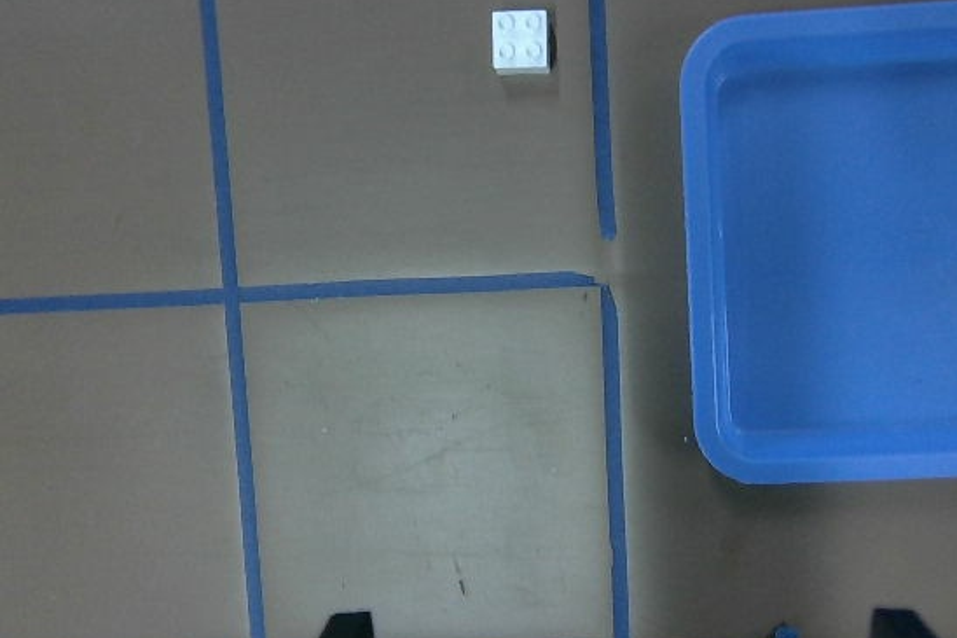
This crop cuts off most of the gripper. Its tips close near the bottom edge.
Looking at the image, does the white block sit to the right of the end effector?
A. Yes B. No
B
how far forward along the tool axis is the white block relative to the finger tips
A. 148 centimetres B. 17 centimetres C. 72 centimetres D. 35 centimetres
D
